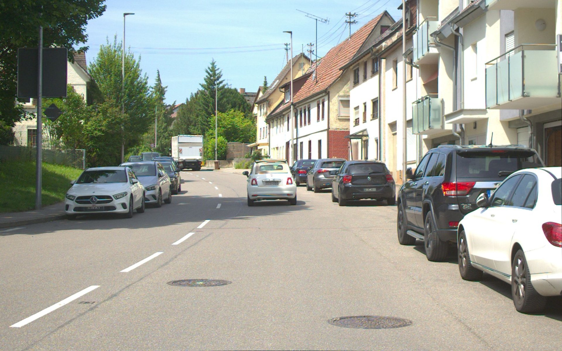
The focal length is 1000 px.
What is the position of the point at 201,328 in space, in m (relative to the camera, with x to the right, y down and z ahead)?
(-0.72, 1.44, 9.27)

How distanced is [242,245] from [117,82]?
41.8m

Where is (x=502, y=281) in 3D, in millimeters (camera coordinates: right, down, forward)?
(2470, 1202, 11113)

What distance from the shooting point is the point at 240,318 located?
32.9ft

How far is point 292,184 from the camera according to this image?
3203 cm

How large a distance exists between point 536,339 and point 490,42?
23.3 m

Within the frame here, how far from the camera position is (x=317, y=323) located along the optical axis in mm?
9679

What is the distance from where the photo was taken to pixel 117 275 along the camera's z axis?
44.4 feet

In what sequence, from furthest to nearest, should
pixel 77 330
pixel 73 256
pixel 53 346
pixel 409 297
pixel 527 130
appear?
pixel 527 130
pixel 73 256
pixel 409 297
pixel 77 330
pixel 53 346

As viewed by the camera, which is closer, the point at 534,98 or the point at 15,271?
the point at 15,271

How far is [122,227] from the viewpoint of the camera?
24186 mm

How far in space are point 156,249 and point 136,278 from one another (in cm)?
472

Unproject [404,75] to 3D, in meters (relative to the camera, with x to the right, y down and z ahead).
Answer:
(5.97, -4.56, 47.95)

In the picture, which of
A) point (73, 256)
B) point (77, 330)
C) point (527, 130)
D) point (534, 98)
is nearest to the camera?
point (77, 330)

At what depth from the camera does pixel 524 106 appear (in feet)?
82.3

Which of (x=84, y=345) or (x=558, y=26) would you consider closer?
(x=84, y=345)

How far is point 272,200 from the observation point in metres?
31.9

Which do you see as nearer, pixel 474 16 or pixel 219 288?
pixel 219 288

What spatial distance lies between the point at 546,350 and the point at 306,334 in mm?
2108

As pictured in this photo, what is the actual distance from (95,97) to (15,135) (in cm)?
1073

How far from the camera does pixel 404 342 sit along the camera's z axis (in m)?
8.59

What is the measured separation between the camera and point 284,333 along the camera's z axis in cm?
895

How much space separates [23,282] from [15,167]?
28539 mm
